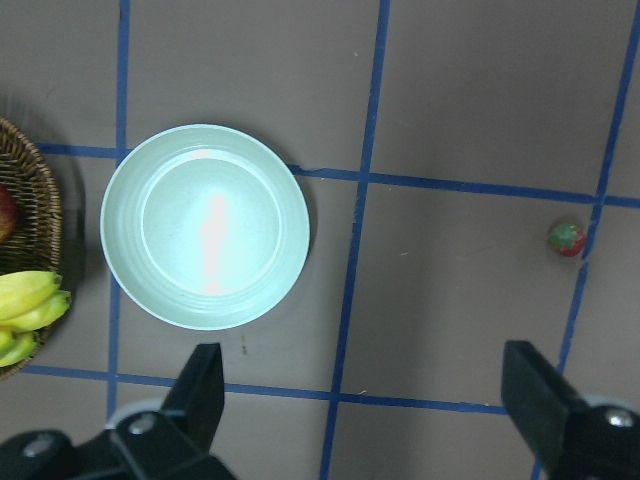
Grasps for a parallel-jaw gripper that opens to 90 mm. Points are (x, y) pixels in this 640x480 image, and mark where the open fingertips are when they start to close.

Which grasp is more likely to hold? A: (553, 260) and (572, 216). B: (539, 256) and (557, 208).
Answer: A

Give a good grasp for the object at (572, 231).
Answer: [[553, 262], [575, 215]]

